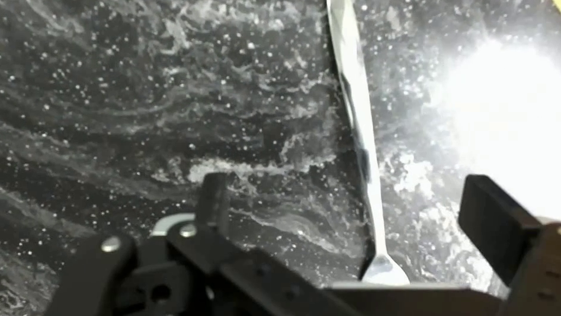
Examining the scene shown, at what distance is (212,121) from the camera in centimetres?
19.3

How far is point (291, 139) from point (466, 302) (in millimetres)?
117

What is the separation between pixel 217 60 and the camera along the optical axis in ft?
0.620

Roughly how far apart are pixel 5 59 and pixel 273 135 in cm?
11.9

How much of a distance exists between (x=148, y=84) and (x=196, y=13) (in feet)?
0.121

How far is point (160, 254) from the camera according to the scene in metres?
0.113

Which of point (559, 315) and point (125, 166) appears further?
point (125, 166)

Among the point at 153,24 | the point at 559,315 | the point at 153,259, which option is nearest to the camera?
the point at 559,315

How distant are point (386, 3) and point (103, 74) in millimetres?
128

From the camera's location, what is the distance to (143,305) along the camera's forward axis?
4.44 inches

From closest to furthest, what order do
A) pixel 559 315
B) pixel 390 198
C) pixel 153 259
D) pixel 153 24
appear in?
1. pixel 559 315
2. pixel 153 259
3. pixel 153 24
4. pixel 390 198

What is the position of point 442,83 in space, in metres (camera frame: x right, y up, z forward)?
(0.074, 0.035, 0.203)

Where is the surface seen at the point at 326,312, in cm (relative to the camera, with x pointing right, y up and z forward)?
(0.8, -2.8, 7.9)

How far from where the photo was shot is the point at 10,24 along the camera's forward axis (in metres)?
0.177

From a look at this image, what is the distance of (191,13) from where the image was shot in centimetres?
18.4

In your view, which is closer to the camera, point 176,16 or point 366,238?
point 176,16

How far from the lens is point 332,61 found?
0.639ft

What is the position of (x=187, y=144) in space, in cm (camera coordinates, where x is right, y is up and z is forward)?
(-4.2, 0.6, 19.4)

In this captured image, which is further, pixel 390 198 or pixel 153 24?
pixel 390 198

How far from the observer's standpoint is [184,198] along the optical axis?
0.650ft

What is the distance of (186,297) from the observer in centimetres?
11.7

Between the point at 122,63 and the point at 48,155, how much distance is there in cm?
5.2

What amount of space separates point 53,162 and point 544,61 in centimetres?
22.9
